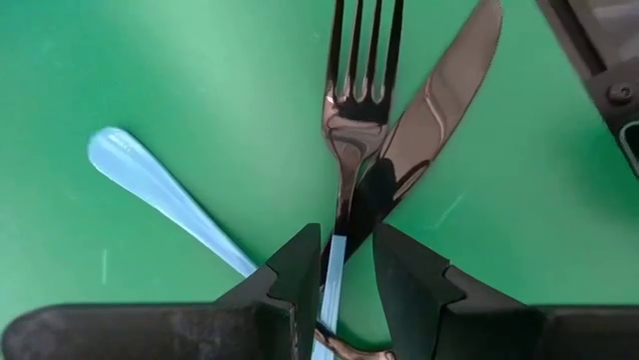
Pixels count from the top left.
Operator: Imagine showing someone this image flipped left-to-right; which object would they see farther left, the light blue plastic handle near <333, 278> or the metal knife near <429, 111>?
Options: the light blue plastic handle | the metal knife
Robot: the metal knife
Operator: If you removed whichever of the light blue plastic handle near <333, 278> or the metal knife near <429, 111> is further left in the image, which would remain?
Options: the light blue plastic handle | the metal knife
Robot: the metal knife
